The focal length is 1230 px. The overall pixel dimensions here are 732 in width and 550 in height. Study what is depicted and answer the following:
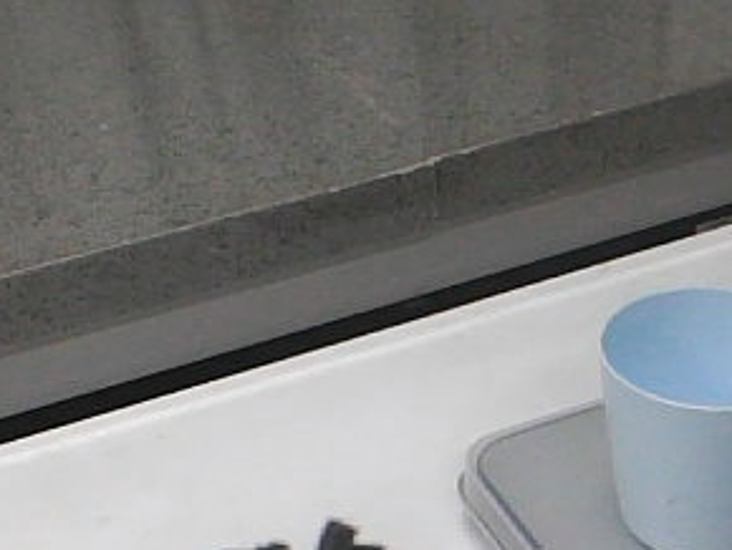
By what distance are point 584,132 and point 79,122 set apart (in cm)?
29.5

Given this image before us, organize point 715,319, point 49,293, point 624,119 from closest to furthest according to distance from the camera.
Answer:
point 715,319 < point 49,293 < point 624,119

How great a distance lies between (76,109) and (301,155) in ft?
0.567

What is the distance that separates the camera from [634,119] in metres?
0.690

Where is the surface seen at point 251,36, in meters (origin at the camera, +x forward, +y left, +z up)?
(0.840, 0.078, 0.160)

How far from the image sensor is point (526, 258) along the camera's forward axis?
2.355ft

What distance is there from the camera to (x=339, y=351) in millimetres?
675

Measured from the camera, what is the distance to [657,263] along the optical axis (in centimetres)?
72.7

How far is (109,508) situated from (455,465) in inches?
6.53

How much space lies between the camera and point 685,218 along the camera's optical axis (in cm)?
75.3

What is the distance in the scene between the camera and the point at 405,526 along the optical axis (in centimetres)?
55.2

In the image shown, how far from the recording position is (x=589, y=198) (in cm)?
71.7

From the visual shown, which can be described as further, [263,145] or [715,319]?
[263,145]

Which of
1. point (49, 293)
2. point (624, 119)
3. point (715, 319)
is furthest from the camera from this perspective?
point (624, 119)

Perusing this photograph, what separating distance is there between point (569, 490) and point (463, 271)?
21.6 cm

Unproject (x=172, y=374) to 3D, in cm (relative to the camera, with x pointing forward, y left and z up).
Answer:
(65.8, 10.4, -5.3)

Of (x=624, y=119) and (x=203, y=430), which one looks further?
(x=624, y=119)

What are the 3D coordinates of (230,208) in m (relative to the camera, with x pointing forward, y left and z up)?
(0.625, 0.068, 0.034)

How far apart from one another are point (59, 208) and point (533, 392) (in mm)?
263

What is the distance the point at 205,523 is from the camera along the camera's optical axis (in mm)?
564

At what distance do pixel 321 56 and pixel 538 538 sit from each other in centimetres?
40.2

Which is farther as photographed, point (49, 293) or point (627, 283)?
point (627, 283)

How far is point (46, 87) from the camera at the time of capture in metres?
0.799
